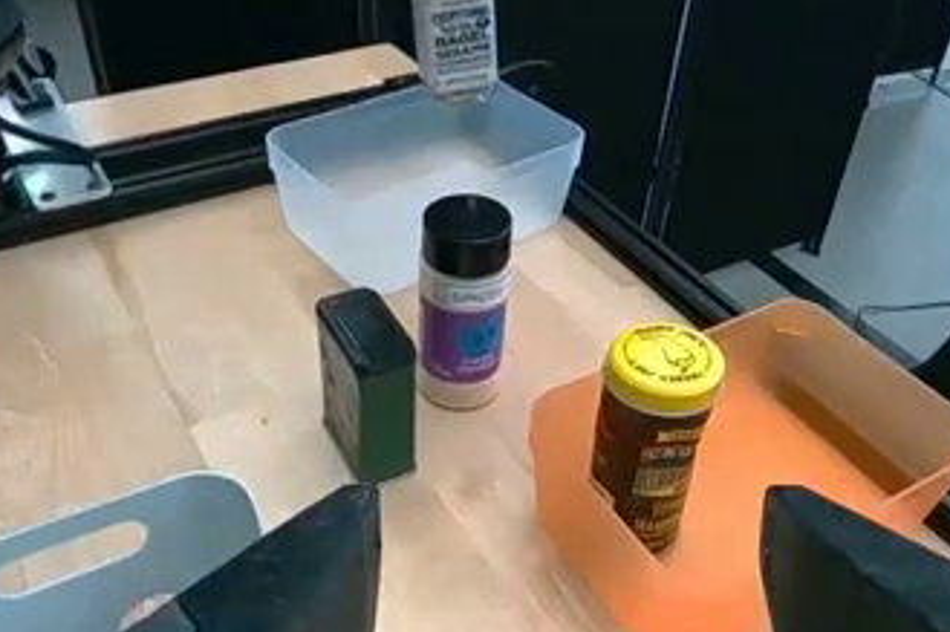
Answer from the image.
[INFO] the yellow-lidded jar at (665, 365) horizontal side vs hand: Right
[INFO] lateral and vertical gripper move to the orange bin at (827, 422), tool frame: 174 mm to the right, then 154 mm down
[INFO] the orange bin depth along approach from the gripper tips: 360 mm
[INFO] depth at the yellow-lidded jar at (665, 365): 386 mm
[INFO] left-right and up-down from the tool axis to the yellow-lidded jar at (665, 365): 65 mm to the right, then 84 mm down
